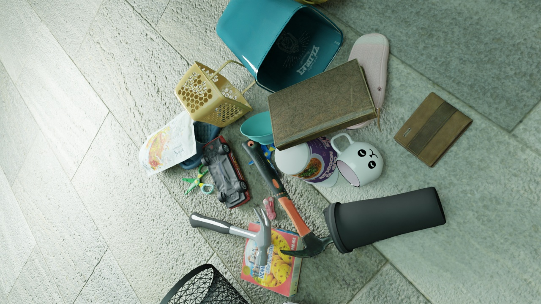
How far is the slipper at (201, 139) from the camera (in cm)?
108.6
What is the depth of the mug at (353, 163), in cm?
80.8
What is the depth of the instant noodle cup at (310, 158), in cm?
85.7
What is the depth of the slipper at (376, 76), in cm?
83.3
